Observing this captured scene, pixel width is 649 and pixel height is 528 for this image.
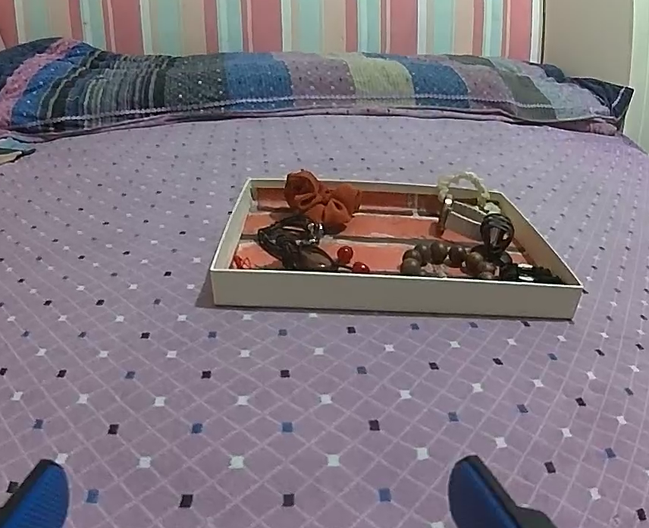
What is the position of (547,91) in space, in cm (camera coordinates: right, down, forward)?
(74.6, -57.9, 134.6)

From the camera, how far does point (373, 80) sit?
1.179 m

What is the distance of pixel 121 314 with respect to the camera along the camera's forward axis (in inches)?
14.33

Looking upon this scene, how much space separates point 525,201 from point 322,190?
0.331 meters

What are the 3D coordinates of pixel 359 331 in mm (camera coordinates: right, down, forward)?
(28, 52, 362)

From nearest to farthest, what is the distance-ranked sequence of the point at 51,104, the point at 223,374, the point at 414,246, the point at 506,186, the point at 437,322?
the point at 223,374, the point at 437,322, the point at 414,246, the point at 506,186, the point at 51,104

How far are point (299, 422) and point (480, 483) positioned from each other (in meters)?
0.196

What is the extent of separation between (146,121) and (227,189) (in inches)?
23.27

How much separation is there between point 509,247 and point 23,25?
1930 mm

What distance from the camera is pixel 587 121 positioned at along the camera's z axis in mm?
1297

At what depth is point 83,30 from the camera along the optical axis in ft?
4.937

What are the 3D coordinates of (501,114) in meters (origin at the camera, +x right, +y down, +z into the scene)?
(0.520, -0.438, 1.246)

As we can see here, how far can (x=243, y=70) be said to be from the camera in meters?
1.152

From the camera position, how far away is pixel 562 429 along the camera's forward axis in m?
0.270

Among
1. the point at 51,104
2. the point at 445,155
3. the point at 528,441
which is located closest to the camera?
the point at 528,441

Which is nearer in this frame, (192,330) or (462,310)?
(192,330)

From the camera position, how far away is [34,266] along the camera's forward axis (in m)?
0.438

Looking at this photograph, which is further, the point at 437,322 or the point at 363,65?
the point at 363,65

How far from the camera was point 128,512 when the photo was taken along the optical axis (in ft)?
0.659

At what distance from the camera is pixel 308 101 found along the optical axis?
1143 mm

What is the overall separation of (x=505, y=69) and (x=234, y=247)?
1.366 m

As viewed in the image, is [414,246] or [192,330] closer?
[192,330]

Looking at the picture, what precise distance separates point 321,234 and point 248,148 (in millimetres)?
429
